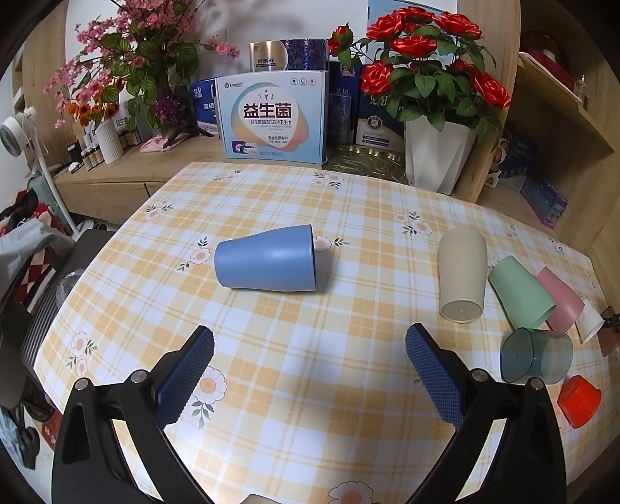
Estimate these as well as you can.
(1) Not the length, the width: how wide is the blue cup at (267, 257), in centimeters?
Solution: 6.2
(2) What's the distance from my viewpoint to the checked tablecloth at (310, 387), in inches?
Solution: 7.8
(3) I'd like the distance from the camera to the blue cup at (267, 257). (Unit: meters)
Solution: 0.232
